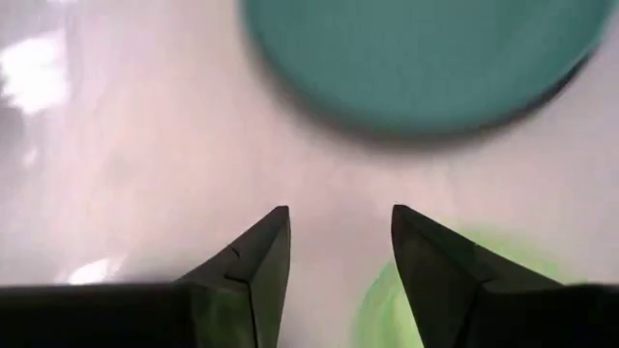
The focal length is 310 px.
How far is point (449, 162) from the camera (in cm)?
22.5
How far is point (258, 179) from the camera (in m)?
0.245
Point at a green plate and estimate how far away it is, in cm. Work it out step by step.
Position in the image: (418, 67)
Endpoints: (275, 67), (574, 67)
Span in pixels = 574 - 275 = 299 px
Physical span ≈ 20.5 cm
Depth = focal length * physical span / span in pixels = 310 * 20.5 / 299 = 21.3 cm
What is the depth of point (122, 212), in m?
0.259
